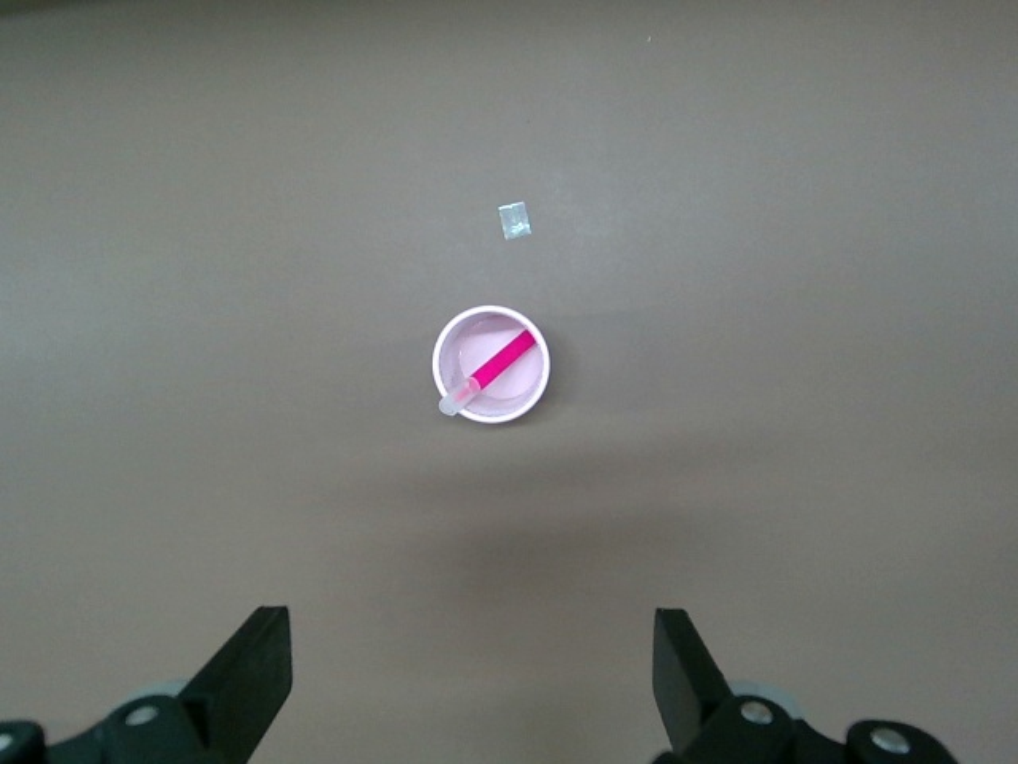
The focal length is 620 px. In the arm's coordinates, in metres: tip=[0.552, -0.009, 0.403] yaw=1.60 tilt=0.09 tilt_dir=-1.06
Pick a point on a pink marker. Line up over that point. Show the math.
Pink marker: pixel (503, 358)
Spot straight below the gripper: (537, 400)
Error right in the picture ≈ -0.027 m
Error up in the picture ≈ 0.041 m
Picture right, in the arm's axes = (cos(yaw), sin(yaw)) = (cos(1.60), sin(1.60)) = (-0.029, 1.000)
Picture up, in the arm's axes = (-sin(yaw), cos(yaw)) = (-1.000, -0.029)
Move = error right · picture right + error up · picture up = -0.027 · (-0.029, 1.000) + 0.041 · (-1.000, -0.029) = (-0.040, -0.028) m
Goal = tip + move = (0.552, -0.009) + (-0.040, -0.028) = (0.512, -0.037) m
Distance to move = √((-0.040)² + (-0.028)²) = 0.049 m
Lined up already (within 0.02 m)? 0.049 ≥ 0.02, so no
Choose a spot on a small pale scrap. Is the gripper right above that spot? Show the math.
Small pale scrap: pixel (514, 214)
Spot straight below the gripper: (537, 400)
Error right in the picture ≈ -0.017 m
Error up in the picture ≈ 0.165 m
Picture right, in the arm's axes = (cos(yaw), sin(yaw)) = (cos(1.60), sin(1.60)) = (-0.029, 1.000)
Picture up, in the arm's axes = (-sin(yaw), cos(yaw)) = (-1.000, -0.029)
Move = error right · picture right + error up · picture up = -0.017 · (-0.029, 1.000) + 0.165 · (-1.000, -0.029) = (-0.165, -0.022) m
Goal = tip + move = (0.552, -0.009) + (-0.165, -0.022) = (0.387, -0.031) m
Distance to move = √((-0.165)² + (-0.022)²) = 0.166 m
Lined up (within 0.02 m)? 0.166 ≥ 0.02, so no
